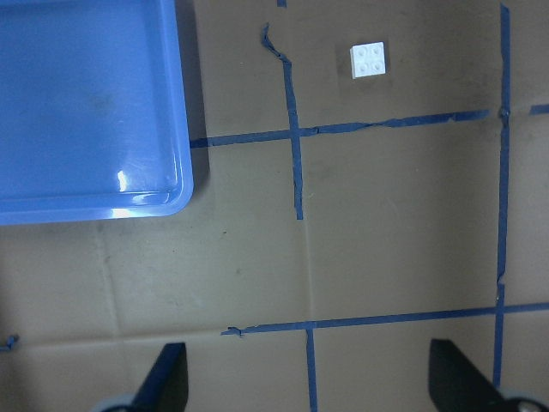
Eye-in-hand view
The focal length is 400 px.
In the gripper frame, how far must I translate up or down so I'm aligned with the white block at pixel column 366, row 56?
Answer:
It's 192mm up.
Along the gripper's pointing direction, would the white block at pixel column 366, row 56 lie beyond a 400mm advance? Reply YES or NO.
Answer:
NO
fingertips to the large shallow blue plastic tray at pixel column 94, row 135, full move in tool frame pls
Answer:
Go 223mm to the left, 112mm up and 310mm forward.
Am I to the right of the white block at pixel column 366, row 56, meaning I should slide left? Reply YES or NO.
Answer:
NO
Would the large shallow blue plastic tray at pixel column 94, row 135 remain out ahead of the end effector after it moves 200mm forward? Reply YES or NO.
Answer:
YES
